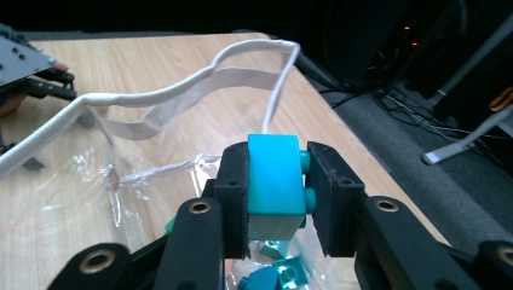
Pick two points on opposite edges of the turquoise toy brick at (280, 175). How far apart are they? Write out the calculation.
Actual size ≈ 4.0 cm
Endpoints: (280, 134), (280, 239)
Size in the image = 239 - 134 = 105 px
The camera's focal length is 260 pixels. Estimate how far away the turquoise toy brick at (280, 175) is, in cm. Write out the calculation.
Distance = focal length * actual size / size in the image = 260 * 4.0 / 105 = 9.9 cm
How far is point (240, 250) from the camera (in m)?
0.074
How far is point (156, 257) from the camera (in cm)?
6.3
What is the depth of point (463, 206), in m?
1.391
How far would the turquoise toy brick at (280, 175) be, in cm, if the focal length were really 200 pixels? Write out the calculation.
Distance = focal length * actual size / size in the image = 200 * 4.0 / 105 = 7.6 cm
